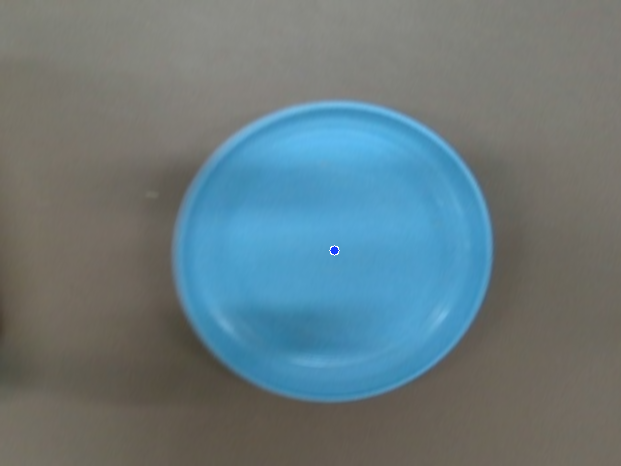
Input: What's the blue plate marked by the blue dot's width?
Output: Something like 20.1 cm.
